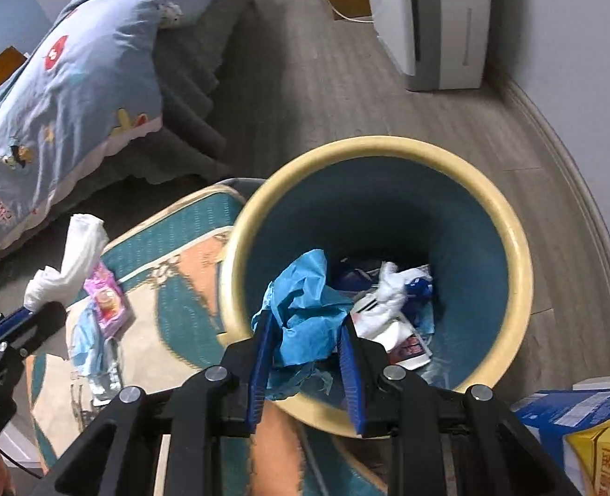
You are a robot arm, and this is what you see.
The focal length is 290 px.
Please verify whether the lens is less than 0.1 meters from point (x=477, y=180). (yes/no)
Answer: No
Please verify whether the lens is less than 0.7 meters from point (x=327, y=222). (yes/no)
Answer: Yes
Please verify whether the lens is less than 0.3 meters from point (x=176, y=95). (yes/no)
Answer: No
Please verify whether the lens is less than 1 meter from point (x=194, y=114). (yes/no)
Answer: Yes
Please verify whether the lens is less than 0.6 meters from point (x=458, y=281). (yes/no)
Answer: Yes
Please verify whether the lens is less than 0.37 meters from point (x=486, y=230). (yes/no)
Answer: Yes
